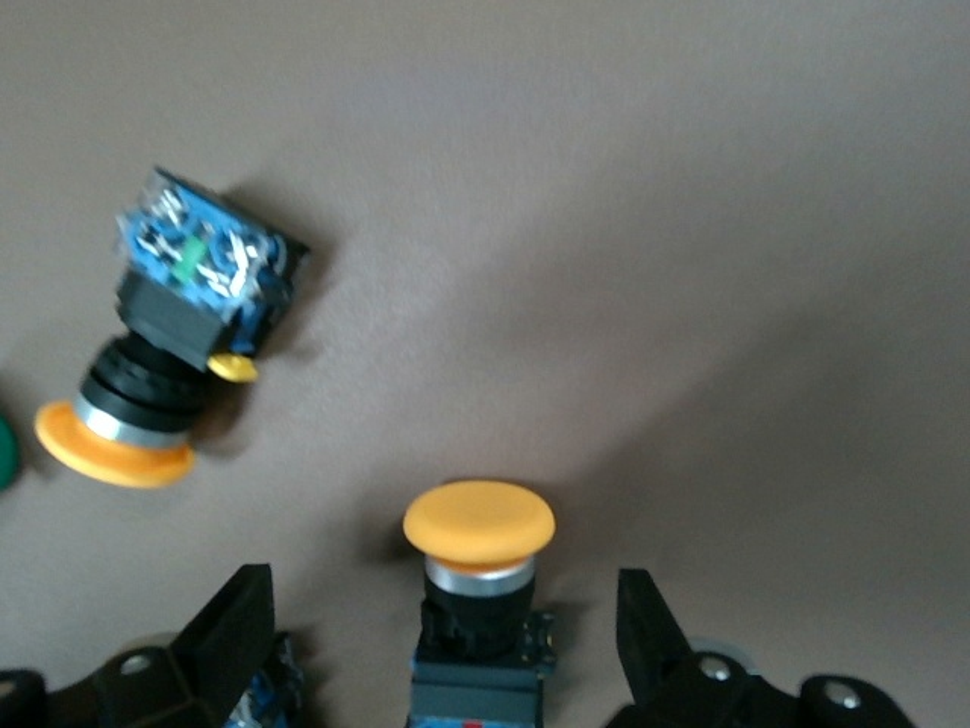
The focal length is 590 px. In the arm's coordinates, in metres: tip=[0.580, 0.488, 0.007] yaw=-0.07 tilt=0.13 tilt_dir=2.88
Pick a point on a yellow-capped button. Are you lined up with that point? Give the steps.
Yellow-capped button: at (478, 584)
Going straight down, the gripper lands at: (450, 580)
Offset right in the image: about 0.010 m
Offset up in the image: about 0.008 m
Image right, in the arm's axes = (cos(yaw), sin(yaw)) = (cos(-0.07), sin(-0.07)) = (0.998, -0.070)
Image up, in the arm's axes = (-sin(yaw), cos(yaw)) = (0.070, 0.998)
Move = offset right * image right + offset up * image up = 0.010 * (0.998, -0.070) + 0.008 * (0.070, 0.998) = (0.011, 0.007) m
Target = tip + move = (0.580, 0.488) + (0.011, 0.007) = (0.591, 0.495) m
Length of the move = sqrt(0.011^2 + 0.007^2) = 0.013 m
Lined up (within 0.02 m)? 0.013 < 0.02, so yes
